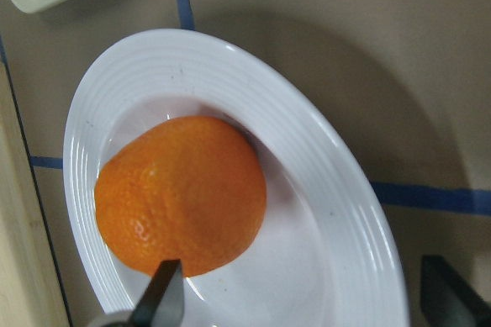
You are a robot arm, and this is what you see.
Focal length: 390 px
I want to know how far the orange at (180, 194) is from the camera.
0.151 m
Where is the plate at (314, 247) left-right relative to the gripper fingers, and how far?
right by 0.008 m
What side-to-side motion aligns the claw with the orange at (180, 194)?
left by 0.047 m
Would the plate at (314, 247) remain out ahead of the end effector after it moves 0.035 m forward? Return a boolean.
false
